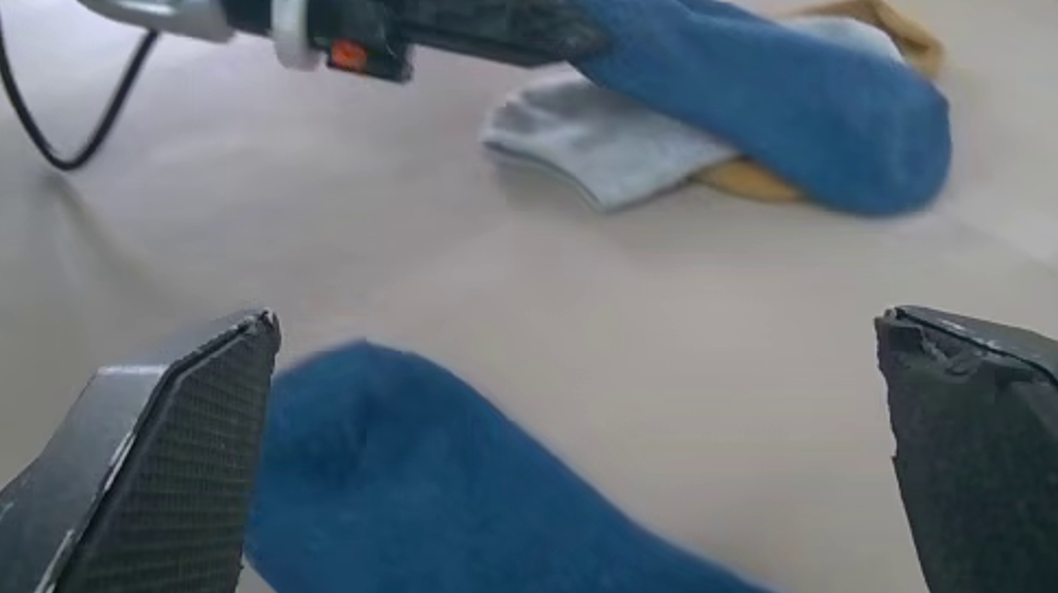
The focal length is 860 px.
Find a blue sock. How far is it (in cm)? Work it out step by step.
Pixel: (843, 120)
Edges: (613, 43), (949, 164)
Span in the image = √((949 - 613)² + (164 - 43)²) = 357 px
Physical span ≈ 14.7 cm
Depth = focal length × physical span / span in the image = 860 × 14.7 / 357 = 35.4 cm
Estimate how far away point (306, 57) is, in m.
0.329
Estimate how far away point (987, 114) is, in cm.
39.7
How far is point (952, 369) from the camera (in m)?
0.084
